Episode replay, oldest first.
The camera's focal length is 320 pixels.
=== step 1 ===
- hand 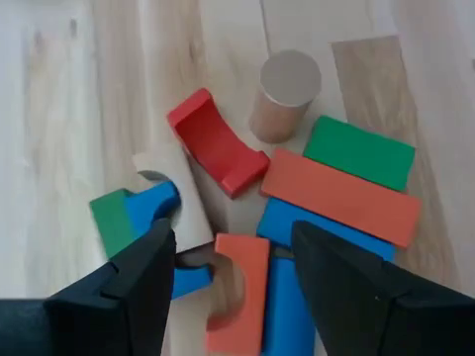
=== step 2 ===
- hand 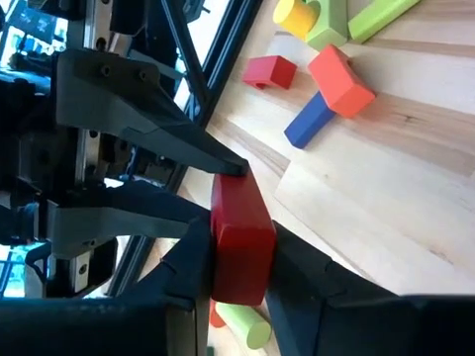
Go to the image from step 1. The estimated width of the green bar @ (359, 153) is 1.1 inches.
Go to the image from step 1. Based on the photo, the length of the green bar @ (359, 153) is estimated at 2.4 inches.
